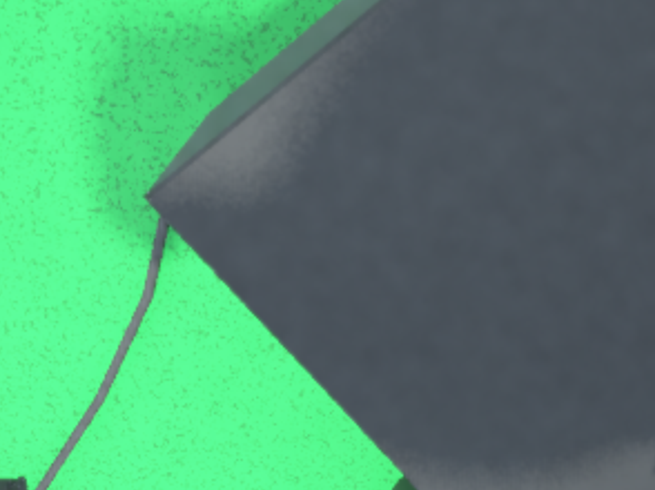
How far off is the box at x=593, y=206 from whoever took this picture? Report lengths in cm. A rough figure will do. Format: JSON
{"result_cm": 12}

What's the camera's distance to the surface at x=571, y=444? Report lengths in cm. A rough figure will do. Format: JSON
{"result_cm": 14}

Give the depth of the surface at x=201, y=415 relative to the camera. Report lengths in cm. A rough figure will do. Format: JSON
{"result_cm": 22}

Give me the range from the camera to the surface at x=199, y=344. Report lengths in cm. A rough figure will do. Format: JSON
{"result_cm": 21}

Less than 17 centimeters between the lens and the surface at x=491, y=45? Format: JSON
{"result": true}

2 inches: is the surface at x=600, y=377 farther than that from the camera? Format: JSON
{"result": true}

